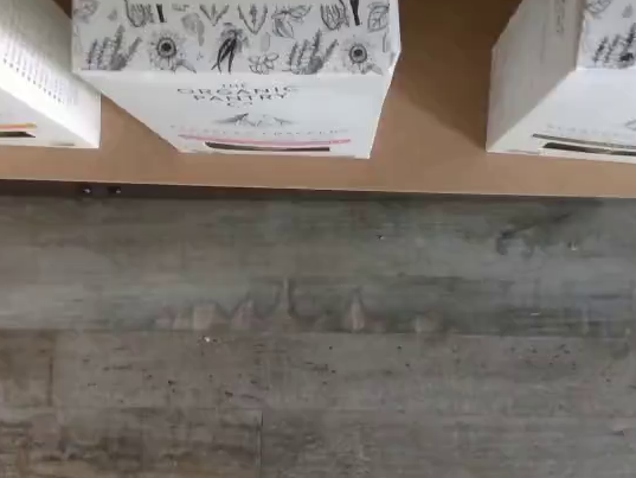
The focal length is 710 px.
Query: Work out how far point (615, 249) is from the camera's viewpoint. Reply in plain English.
Result: Looking through the camera, point (615, 249) is about 506 mm away.
Query: Seen from the camera, which is farther off, point (70, 157) or point (548, 114)? Reply in plain English.
Result: In this photo, of point (70, 157) and point (548, 114), the more distant one is point (70, 157).
Query: how far away is point (346, 434) from the camera in this shot
Reply in plain English.
Result: The distance from the camera to point (346, 434) comes out to 498 mm.
Query: Please report the distance between the lens and point (84, 235). Reply in plain English.
Result: The camera depth at point (84, 235) is 517 mm.
Query: Need depth of point (629, 470) from the camera. Reply in plain English.
Result: In this image, the depth of point (629, 470) is roughly 491 mm.
Query: Tell me the distance from the camera to point (40, 356). Reply in plain English.
Result: The distance from the camera to point (40, 356) is 510 mm.
